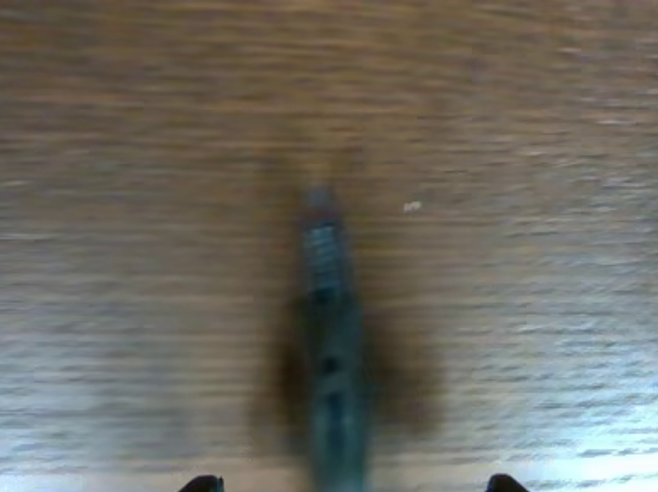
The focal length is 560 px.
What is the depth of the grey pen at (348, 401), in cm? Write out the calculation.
Physical size ≈ 1.1 cm
Opposite edges: (310, 403), (372, 400)
Size in pixels = √((372 - 310)² + (403 - 400)²) = 62 px
Distance from the camera = focal length × physical size / size in pixels = 560 × 1.1 / 62 = 9.9 cm
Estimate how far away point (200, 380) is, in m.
0.10
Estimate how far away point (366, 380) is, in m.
0.10
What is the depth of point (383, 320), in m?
0.10
